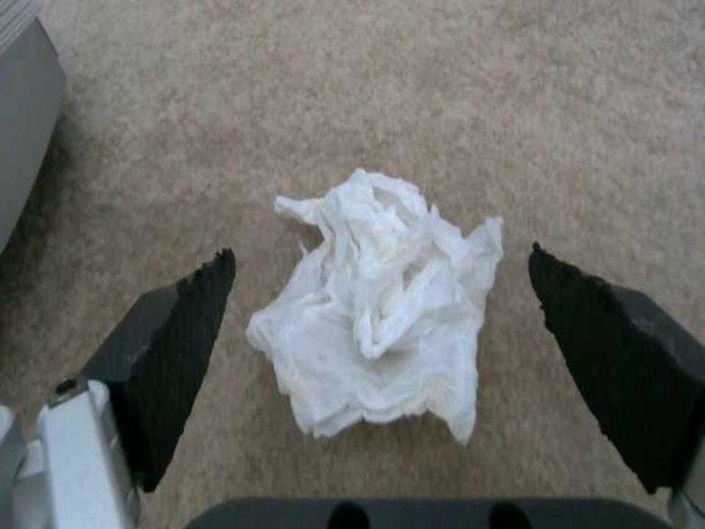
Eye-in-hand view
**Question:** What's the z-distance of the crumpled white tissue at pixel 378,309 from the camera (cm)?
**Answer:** Roughly 13.3 cm from the viewpoint.

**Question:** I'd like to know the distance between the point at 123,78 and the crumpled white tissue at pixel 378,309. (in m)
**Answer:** My estimate is 0.292 m.

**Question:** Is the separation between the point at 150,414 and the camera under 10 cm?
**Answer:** Yes.

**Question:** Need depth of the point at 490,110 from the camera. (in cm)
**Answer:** The point at 490,110 sits about 21.6 cm away.

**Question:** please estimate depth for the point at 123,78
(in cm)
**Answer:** About 29.9 cm.

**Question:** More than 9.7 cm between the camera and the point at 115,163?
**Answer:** Yes.

